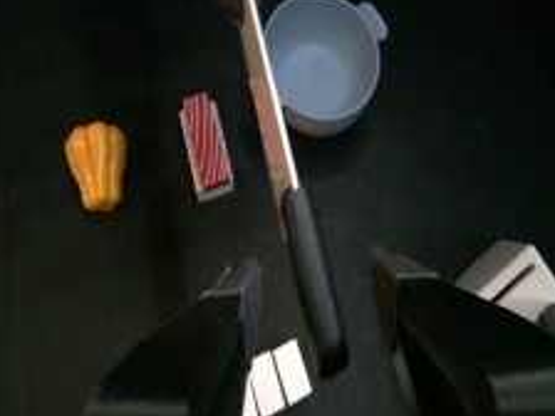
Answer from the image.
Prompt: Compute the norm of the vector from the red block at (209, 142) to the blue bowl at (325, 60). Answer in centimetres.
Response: ~18.4cm

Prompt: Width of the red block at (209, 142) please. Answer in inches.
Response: ~1.7in

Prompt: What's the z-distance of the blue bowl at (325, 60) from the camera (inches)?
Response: ~20.5in

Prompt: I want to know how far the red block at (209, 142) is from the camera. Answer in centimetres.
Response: ~44.6cm

